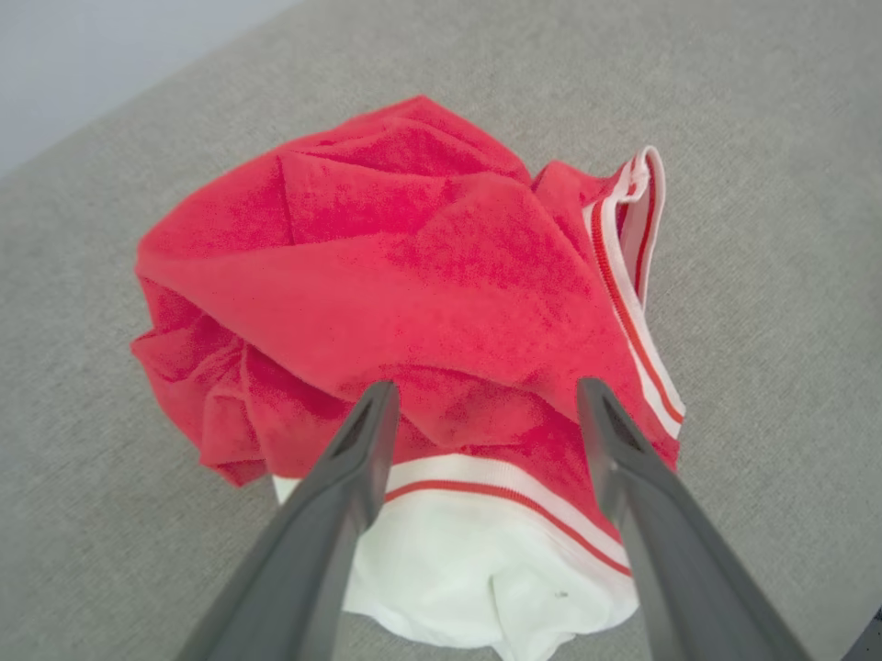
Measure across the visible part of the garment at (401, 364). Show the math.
Real span ≈ 19.3 cm
Opposite edges: (150, 308), (679, 426)
Span in the image = √((679 - 150)² + (426 - 308)²) = 542 px
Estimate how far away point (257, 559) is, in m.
0.060
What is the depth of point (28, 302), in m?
0.209
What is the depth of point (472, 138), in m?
0.187
